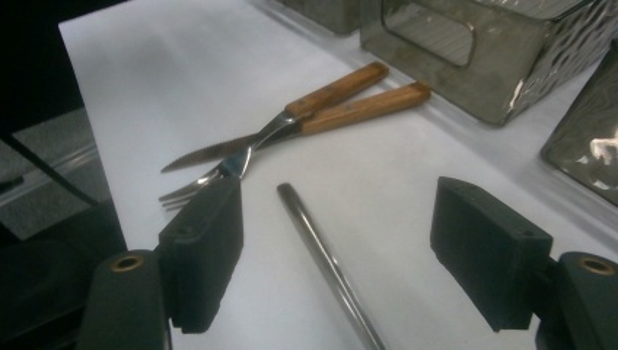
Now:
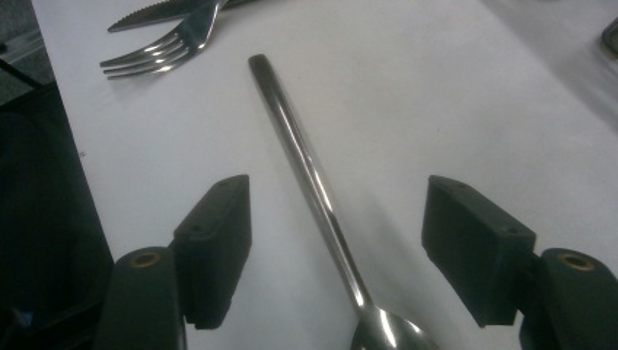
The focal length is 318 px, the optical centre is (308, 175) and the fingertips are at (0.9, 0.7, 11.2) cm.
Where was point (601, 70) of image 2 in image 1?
[548, 178]
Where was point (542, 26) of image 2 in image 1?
[497, 149]
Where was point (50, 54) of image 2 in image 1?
[112, 190]
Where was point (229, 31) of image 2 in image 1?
[260, 167]
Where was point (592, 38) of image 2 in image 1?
[534, 155]
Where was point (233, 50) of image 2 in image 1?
[265, 180]
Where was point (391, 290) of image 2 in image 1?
out of view
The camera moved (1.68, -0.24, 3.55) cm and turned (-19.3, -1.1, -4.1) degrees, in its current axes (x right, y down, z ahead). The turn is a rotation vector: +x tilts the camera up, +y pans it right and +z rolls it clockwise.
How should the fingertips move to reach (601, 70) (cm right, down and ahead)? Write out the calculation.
Same point in image 1: (548, 178)
Lens distortion: small, but there's too little parallax to triangulate reliably
Estimated depth ≈ 14.5 cm
Right of the camera = (x − centre x) × depth ÷ focal length = (601 − 308) × 14.5 ÷ 318 = 13.4 cm
Down from the camera = (y − centre y) × depth ÷ focal length = (70 − 175) × 14.5 ÷ 318 = -4.8 cm
From the fingertips = (right, down, depth) − fingertips = (13.4, -4.8, 14.5) − (0.9, 0.7, 11.2) = (12.5, -5.5, 3.3) cm
Would the fingertips close on that exact spot? no
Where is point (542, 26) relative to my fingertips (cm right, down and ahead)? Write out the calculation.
Same point in image 1: (497, 149)
Lens distortion: small
With the camera's turn undone = (497, 149) rotated by (19.3, 1.1, 4.1) degrees = (527, 49)
Shift in y = 49 − 26 = 23 px
Pixels from centre = 49 − 175 = -126 px
Depth = (focal length × move down − pixels from centre × move ahead) ÷ shift = (318 × (-0.24) − (-126) × 3.55) ÷ 23 = (-76.32 − (-447.3)) ÷ 23 = 370.98 ÷ 23 = 16.1 cm
Right of the camera ≈ 12.0 cm
Down from the camera ≈ -7.6 cm
From the fingertips = (right, down, depth) − fingertips = (12.0, -7.6, 16.1) − (0.9, 0.7, 11.2) = (11.1, -8.3, 4.9) cm
Would the fingertips close on that exact spot? no
